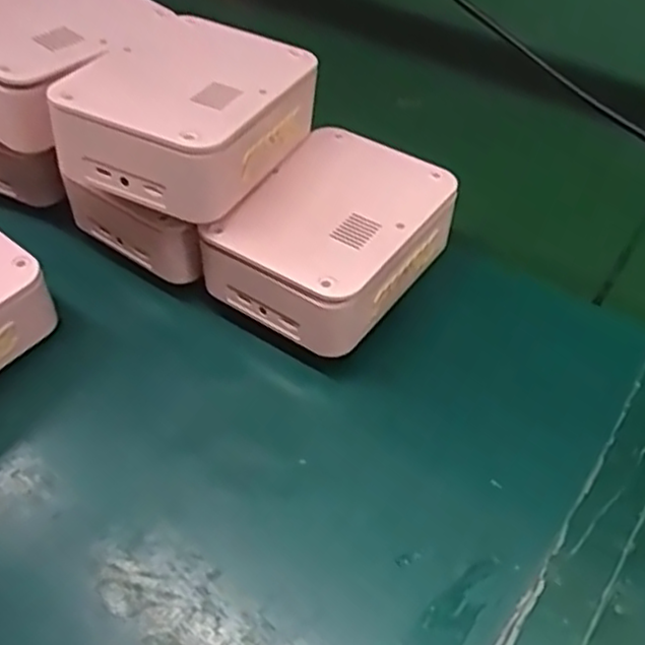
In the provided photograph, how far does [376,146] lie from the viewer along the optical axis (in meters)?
0.438

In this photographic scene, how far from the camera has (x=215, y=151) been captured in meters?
0.352

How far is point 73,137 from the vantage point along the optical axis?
1.216ft

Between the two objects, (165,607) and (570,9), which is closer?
(165,607)

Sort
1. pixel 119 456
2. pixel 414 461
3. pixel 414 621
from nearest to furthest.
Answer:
pixel 414 621
pixel 414 461
pixel 119 456

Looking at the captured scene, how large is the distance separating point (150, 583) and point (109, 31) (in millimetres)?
300

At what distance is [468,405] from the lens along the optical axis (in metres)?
0.393

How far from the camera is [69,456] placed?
1.350ft

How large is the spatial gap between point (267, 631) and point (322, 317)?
5.77 inches

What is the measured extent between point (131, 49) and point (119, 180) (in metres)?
0.083

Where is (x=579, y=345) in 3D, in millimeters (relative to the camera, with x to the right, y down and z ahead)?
(143, 13, 417)

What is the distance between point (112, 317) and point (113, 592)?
0.555 ft

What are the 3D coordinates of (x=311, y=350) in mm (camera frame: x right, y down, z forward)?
(-6, 15, 388)

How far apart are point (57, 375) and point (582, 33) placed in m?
0.452

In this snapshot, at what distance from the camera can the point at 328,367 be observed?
1.334ft

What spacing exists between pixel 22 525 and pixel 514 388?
0.863 ft

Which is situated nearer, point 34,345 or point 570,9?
point 34,345

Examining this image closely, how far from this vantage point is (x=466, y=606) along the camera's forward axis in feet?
1.087

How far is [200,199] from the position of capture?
14.44 inches

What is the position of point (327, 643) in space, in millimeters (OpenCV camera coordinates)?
(2, 140, 327)

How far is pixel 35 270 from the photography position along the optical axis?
40.8cm

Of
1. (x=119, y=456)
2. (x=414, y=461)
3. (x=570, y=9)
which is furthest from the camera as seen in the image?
(x=570, y=9)

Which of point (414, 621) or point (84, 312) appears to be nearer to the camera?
point (414, 621)
